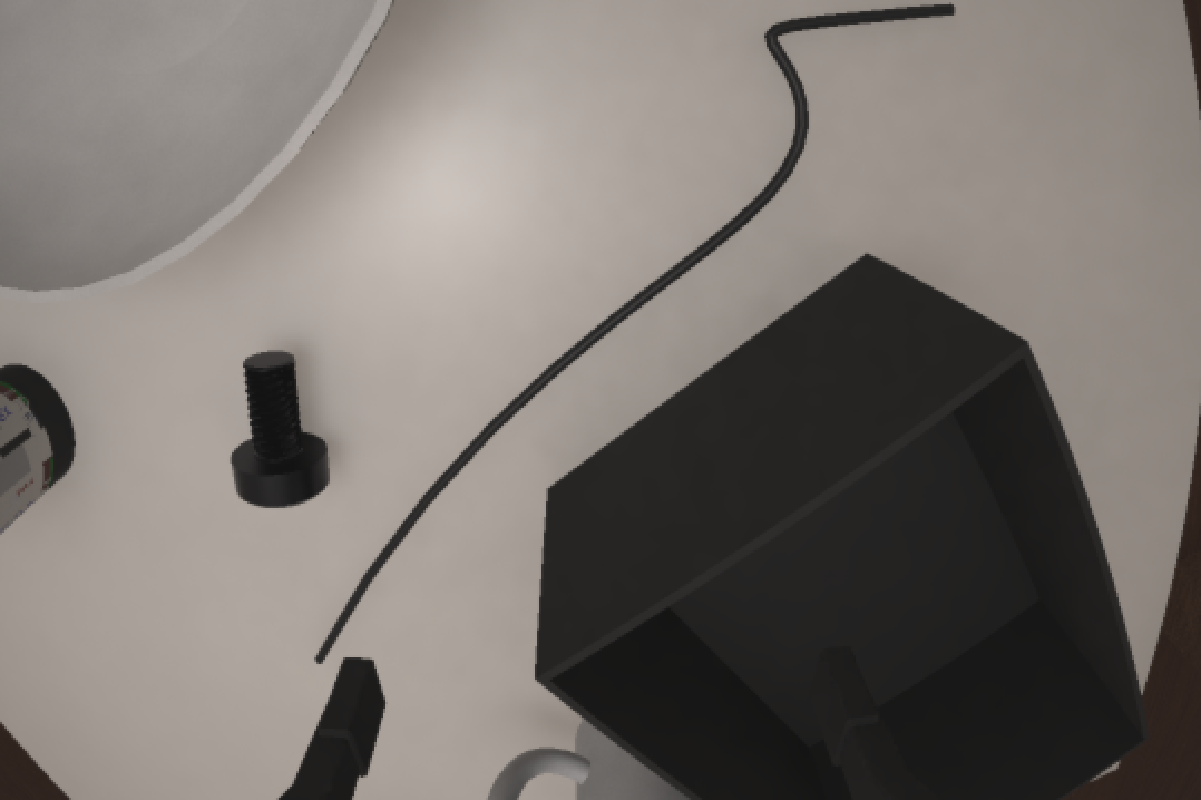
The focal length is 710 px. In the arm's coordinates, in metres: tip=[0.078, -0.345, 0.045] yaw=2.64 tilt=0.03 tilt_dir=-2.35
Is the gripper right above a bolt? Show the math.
Bolt: at (277, 440)
Spot straight below the gripper: (589, 441)
Error right in the image ≈ -0.091 m
Error up in the image ≈ 0.013 m
Image right, in the arm's axes = (cos(yaw), sin(yaw)) = (cos(2.64), sin(2.64)) = (-0.877, 0.481)
Image up, in the arm's axes = (-sin(yaw), cos(yaw)) = (-0.481, -0.877)
Move = error right · image right + error up · image up = -0.091 · (-0.877, 0.481) + 0.013 · (-0.481, -0.877) = (0.074, -0.055) m
New position = tip + move = (0.078, -0.345) + (0.074, -0.055) = (0.152, -0.400) m
Length of the move = √(0.074² + (-0.055)²) = 0.092 m
Lined up (within 0.02 m)? 0.092 ≥ 0.02, so no
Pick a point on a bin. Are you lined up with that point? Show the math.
Bin: at (845, 580)
Spot straight below the gripper: (589, 441)
Error right in the image ≈ 0.091 m
Error up in the image ≈ -0.056 m
Image right, in the arm's axes = (cos(yaw), sin(yaw)) = (cos(2.64), sin(2.64)) = (-0.877, 0.481)
Image up, in the arm's axes = (-sin(yaw), cos(yaw)) = (-0.481, -0.877)
Move = error right · image right + error up · image up = 0.091 · (-0.877, 0.481) + (-0.056) · (-0.481, -0.877) = (-0.053, 0.093) m
New position = tip + move = (0.078, -0.345) + (-0.053, 0.093) = (0.025, -0.252) m
Length of the move = √((-0.053)² + 0.093²) = 0.107 m
Lined up (within 0.02 m)? 0.107 ≥ 0.02, so no
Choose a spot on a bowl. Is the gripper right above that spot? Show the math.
Bowl: at (110, 88)
Spot straight below the gripper: (589, 441)
Error right in the image ≈ -0.141 m
Error up in the image ≈ 0.124 m
Image right, in the arm's axes = (cos(yaw), sin(yaw)) = (cos(2.64), sin(2.64)) = (-0.877, 0.481)
Image up, in the arm's axes = (-sin(yaw), cos(yaw)) = (-0.481, -0.877)
Move = error right · image right + error up · image up = -0.141 · (-0.877, 0.481) + 0.124 · (-0.481, -0.877) = (0.064, -0.177) m
New position = tip + move = (0.078, -0.345) + (0.064, -0.177) = (0.142, -0.522) m
Length of the move = √(0.064² + (-0.177)²) = 0.188 m
Lined up (within 0.02 m)? 0.188 ≥ 0.02, so no
